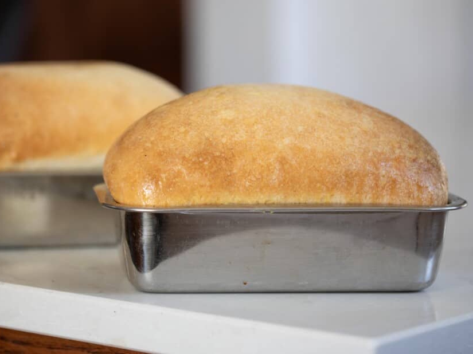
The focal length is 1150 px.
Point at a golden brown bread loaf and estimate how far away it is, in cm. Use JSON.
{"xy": [273, 153], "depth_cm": 79.4}
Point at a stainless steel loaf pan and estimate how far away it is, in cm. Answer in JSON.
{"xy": [282, 246], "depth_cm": 79.3}
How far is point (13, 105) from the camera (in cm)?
98.9
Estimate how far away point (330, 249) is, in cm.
79.5
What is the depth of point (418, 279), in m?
0.81
